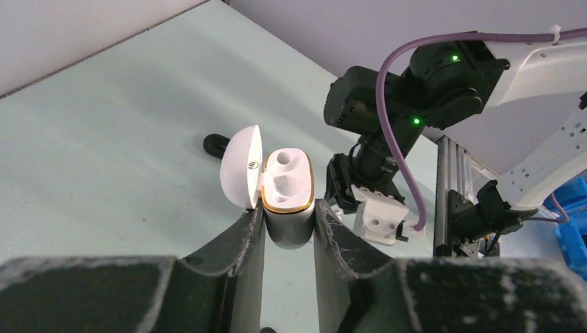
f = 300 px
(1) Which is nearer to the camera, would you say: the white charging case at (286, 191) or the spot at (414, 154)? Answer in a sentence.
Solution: Of the white charging case at (286, 191) and the spot at (414, 154), the shallower in depth is the white charging case at (286, 191).
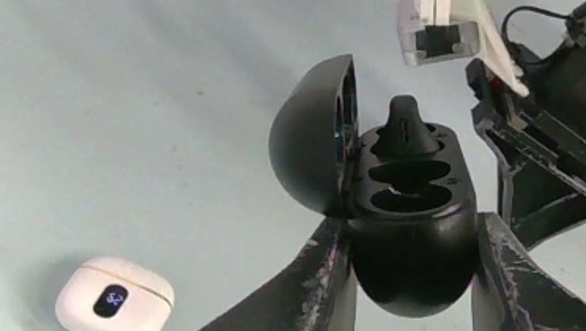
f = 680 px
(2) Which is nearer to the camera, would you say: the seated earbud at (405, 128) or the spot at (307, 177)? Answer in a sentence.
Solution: Of the seated earbud at (405, 128) and the spot at (307, 177), the shallower in depth is the spot at (307, 177).
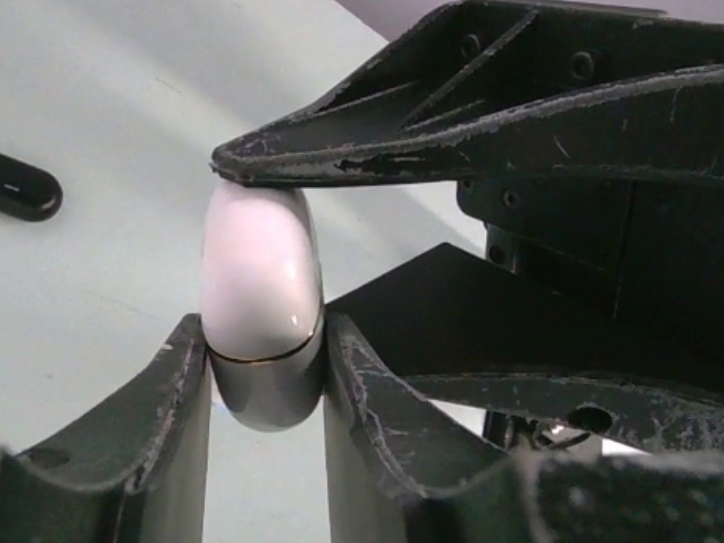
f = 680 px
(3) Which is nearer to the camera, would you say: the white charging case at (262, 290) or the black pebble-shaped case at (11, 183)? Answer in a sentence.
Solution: Of the white charging case at (262, 290) and the black pebble-shaped case at (11, 183), the shallower in depth is the white charging case.
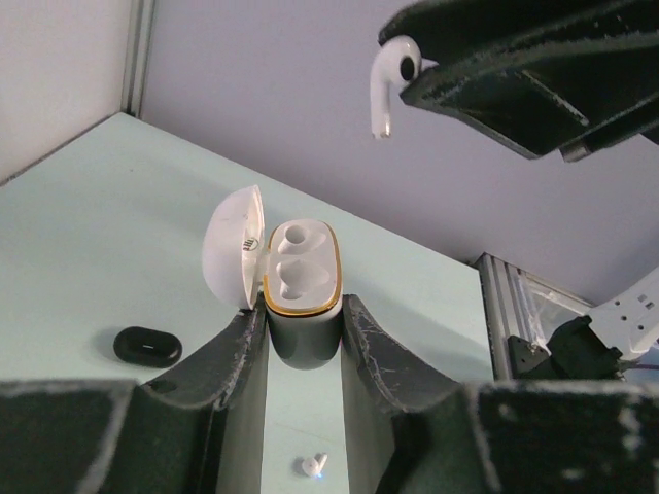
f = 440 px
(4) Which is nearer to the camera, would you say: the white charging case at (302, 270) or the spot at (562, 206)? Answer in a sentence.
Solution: Of the white charging case at (302, 270) and the spot at (562, 206), the shallower in depth is the white charging case at (302, 270).
